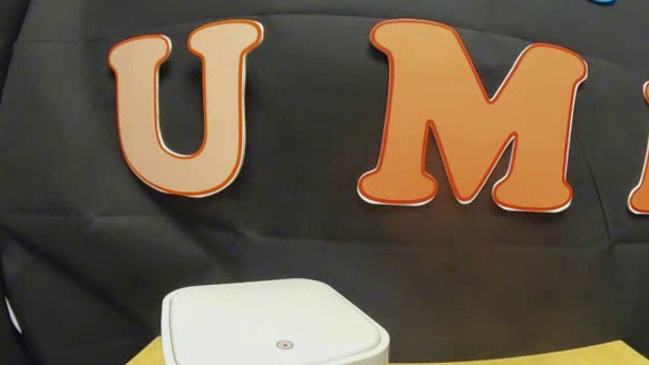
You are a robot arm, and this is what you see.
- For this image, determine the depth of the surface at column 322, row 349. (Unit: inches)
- Roughly 12.5 inches.
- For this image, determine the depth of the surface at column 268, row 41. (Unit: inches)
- Roughly 22.1 inches.
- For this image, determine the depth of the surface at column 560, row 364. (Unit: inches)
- Roughly 23.7 inches.
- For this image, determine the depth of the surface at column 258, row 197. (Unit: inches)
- Roughly 24.2 inches.
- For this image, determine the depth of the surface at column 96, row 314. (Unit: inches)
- Roughly 28.8 inches.
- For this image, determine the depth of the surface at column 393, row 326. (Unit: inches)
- Roughly 25.8 inches.
